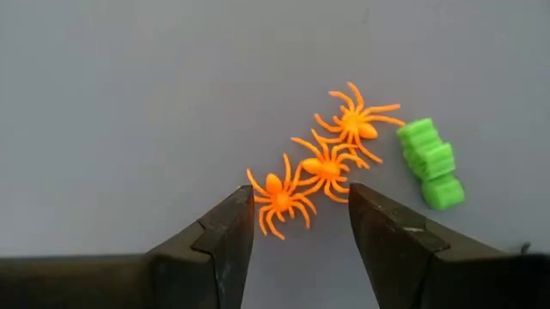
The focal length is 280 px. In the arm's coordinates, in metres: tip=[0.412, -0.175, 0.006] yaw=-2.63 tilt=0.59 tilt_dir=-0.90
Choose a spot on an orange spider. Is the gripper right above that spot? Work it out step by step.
Orange spider: at (281, 200)
Spot straight below the gripper: (300, 201)
Gap right in the image: about -0.008 m
Gap up in the image: about 0.000 m
Image right, in the arm's axes = (cos(yaw), sin(yaw)) = (cos(-2.63), sin(-2.63)) = (-0.872, -0.490)
Image up, in the arm's axes = (-sin(yaw), cos(yaw)) = (0.490, -0.872)
Move = gap right * image right + gap up * image up = -0.008 * (-0.872, -0.490) + 0.000 * (0.490, -0.872) = (0.007, 0.004) m
Target = tip + move = (0.412, -0.175) + (0.007, 0.004) = (0.419, -0.171) m
Distance to move = sqrt(0.007^2 + 0.004^2) = 0.008 m
Lined up (within 0.02 m)? 0.008 < 0.02, so yes
